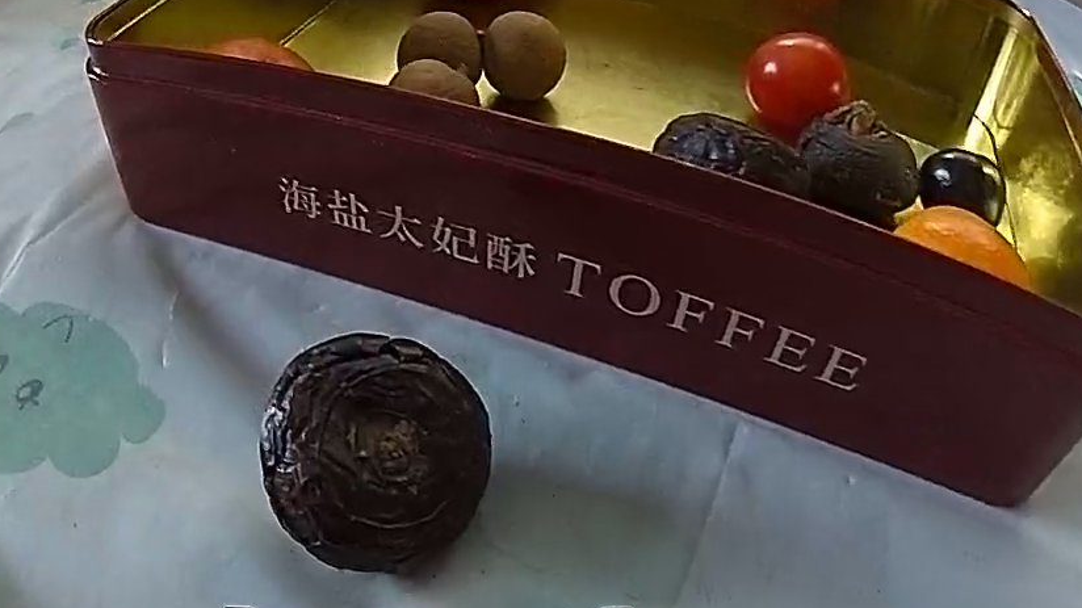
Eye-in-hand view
**Question:** Is the width of the dried fruit seen at x=372, y=435 above 20 mm?
**Answer:** Yes

**Question:** distance from camera to the dried fruit seen at x=372, y=435 in millimetres?
**Answer:** 125 mm

